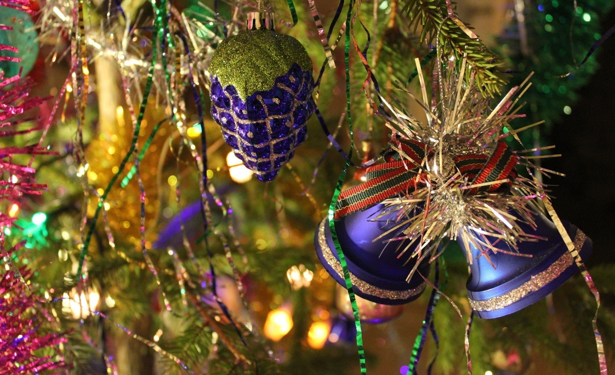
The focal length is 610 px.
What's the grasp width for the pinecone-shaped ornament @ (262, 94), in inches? Around 2.1 inches.
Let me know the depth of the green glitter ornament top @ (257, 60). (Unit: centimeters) Around 32.3 centimeters.
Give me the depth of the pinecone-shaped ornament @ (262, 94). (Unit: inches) Around 12.8 inches.
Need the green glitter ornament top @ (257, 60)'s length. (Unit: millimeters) Around 52 millimeters.
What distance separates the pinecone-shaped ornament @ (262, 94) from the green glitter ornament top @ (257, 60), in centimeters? Around 1.8 centimeters.
